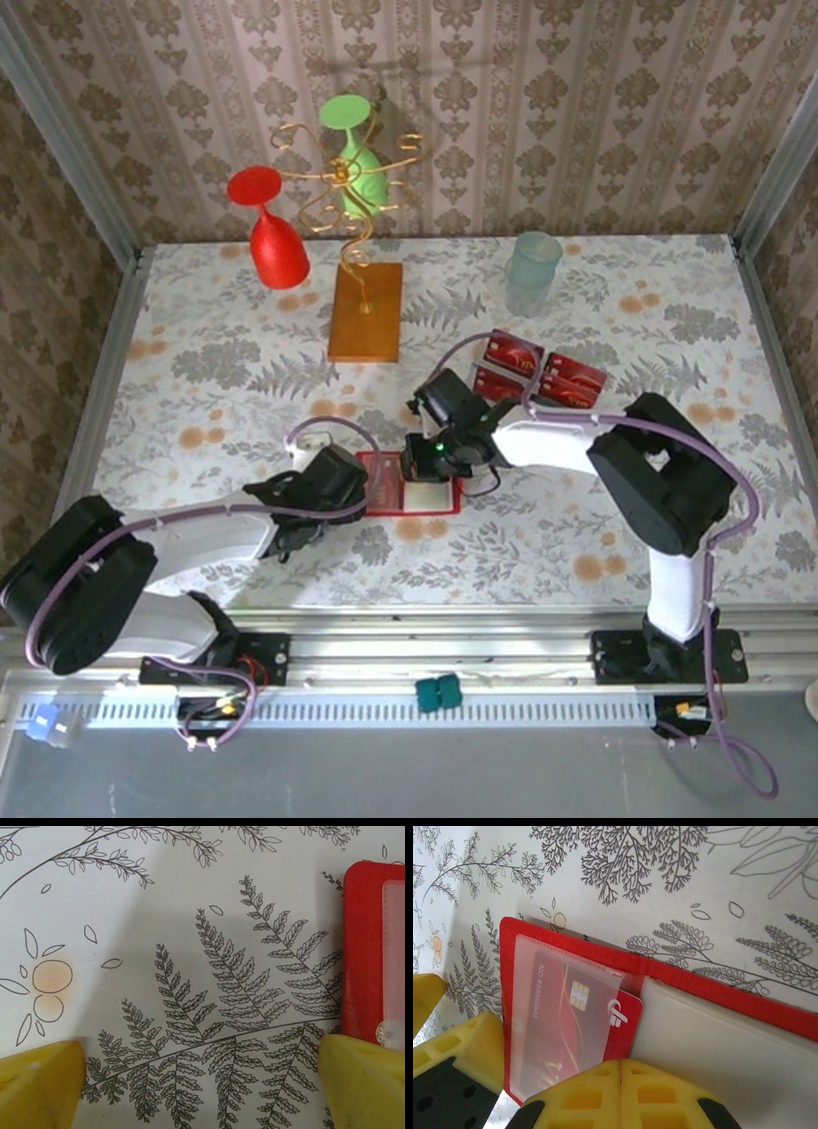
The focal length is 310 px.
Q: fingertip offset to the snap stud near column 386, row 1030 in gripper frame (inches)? Right by 2.3 in, up by 0.2 in, forward by 0.2 in.
